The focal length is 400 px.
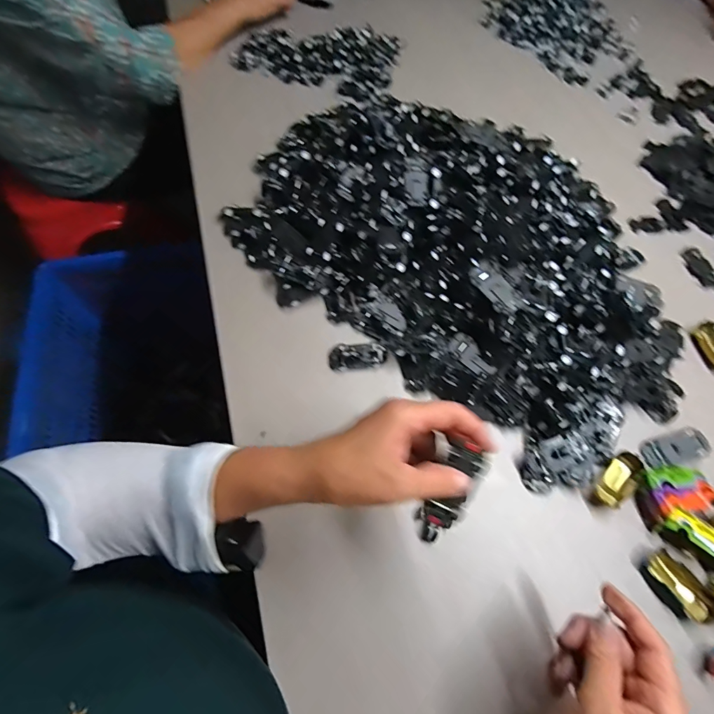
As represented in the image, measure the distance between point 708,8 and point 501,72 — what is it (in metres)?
0.628

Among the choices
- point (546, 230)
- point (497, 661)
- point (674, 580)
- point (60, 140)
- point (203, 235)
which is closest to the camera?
point (497, 661)

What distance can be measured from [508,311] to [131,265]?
0.945 meters

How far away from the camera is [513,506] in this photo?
404 millimetres

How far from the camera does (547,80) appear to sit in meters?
0.755

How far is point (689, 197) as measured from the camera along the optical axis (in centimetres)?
61.0

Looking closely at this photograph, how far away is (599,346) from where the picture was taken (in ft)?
1.485

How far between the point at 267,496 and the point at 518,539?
0.868ft

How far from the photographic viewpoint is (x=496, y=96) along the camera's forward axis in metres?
0.731

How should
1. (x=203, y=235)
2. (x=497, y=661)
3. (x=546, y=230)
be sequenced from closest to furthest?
1. (x=497, y=661)
2. (x=546, y=230)
3. (x=203, y=235)

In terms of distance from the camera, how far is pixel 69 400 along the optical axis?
1134 millimetres

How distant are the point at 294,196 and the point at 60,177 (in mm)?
708

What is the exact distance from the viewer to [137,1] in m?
0.943

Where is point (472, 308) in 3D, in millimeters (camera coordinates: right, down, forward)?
(130, -54, 447)

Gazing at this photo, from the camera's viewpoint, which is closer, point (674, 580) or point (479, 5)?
point (674, 580)

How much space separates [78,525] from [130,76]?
75.2 cm

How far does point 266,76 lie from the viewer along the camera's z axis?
2.403 ft

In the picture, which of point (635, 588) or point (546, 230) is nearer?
point (635, 588)

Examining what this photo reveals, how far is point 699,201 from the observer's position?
602mm

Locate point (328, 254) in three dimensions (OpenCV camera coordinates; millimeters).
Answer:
(-35, -125, 486)

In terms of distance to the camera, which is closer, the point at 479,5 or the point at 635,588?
the point at 635,588

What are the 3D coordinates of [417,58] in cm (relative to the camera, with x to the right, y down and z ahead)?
(11.6, -57.1, 76.1)

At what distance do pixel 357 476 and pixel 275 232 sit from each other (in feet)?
1.228
